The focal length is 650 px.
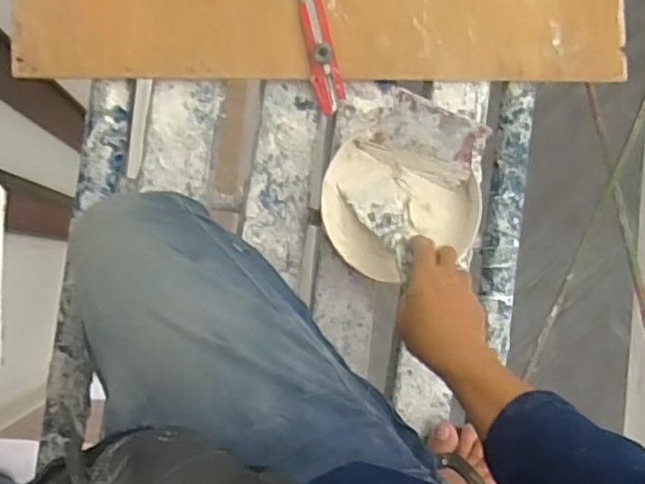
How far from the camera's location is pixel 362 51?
0.74 m

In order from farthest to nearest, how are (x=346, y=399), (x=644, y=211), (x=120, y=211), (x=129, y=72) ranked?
(x=644, y=211), (x=129, y=72), (x=120, y=211), (x=346, y=399)

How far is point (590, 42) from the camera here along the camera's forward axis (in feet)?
2.48

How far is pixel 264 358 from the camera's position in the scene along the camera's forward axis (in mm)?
485

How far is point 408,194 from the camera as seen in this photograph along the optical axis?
2.386 feet

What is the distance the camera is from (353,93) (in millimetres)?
742

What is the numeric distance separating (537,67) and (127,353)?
55.3cm

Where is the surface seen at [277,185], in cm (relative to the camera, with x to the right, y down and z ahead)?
(-5.0, -6.2, 73.1)

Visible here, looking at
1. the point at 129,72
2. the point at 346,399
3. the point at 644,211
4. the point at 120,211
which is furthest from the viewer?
the point at 644,211

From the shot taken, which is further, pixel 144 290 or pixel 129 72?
pixel 129 72

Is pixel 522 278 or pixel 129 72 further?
pixel 522 278

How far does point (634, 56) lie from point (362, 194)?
2227mm

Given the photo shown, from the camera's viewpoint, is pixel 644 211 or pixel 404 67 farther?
pixel 644 211

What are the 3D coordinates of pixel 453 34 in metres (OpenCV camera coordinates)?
(0.152, -0.240, 0.748)

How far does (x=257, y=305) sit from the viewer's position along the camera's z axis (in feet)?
1.73

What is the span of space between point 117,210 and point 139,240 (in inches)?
2.35

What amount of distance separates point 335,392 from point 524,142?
0.42 m

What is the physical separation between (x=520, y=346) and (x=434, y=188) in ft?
6.51

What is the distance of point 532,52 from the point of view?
750 millimetres

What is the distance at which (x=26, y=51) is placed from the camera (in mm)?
698

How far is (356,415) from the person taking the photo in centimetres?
47.5

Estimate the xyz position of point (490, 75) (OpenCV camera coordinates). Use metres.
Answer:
(0.197, -0.195, 0.754)

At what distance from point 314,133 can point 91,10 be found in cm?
26.4
